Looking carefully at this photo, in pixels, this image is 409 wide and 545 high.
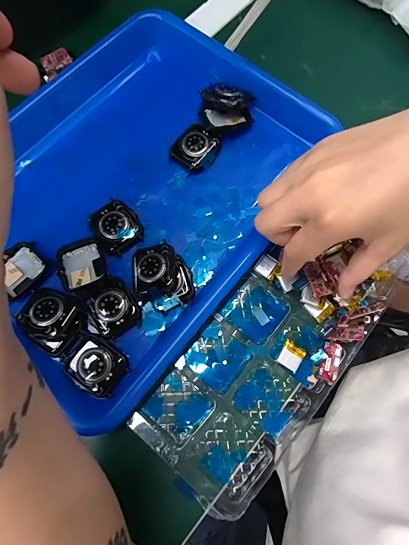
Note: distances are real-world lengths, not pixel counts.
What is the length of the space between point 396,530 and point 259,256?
198 millimetres

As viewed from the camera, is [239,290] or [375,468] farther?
[239,290]

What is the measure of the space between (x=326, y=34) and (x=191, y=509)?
1.689ft

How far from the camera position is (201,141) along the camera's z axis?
0.962 ft

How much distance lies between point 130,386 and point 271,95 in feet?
0.937

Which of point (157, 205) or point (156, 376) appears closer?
point (156, 376)

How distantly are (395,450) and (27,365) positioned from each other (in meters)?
0.235

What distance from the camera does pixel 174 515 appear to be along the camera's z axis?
24.0 cm

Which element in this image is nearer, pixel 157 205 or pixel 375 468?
pixel 375 468

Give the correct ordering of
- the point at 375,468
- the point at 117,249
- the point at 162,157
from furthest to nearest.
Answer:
the point at 162,157 → the point at 117,249 → the point at 375,468

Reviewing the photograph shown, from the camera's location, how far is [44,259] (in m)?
0.265

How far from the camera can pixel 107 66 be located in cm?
32.0

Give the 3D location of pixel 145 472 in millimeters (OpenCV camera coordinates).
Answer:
(-44, 151, 242)

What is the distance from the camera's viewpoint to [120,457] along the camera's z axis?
0.792 feet

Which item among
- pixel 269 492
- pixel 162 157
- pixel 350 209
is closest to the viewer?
pixel 350 209

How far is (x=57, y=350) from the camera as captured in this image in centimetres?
24.8

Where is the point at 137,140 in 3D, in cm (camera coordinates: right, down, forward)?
(-6.4, -12.7, 30.8)

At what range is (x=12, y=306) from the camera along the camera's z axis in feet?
0.830

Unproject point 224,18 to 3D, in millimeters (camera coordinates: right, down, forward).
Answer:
(26, -330, 417)

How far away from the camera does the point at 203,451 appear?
9.78 inches

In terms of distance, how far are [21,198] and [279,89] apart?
0.826 feet

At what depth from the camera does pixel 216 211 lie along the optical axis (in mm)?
288

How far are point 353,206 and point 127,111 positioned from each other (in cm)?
24.3
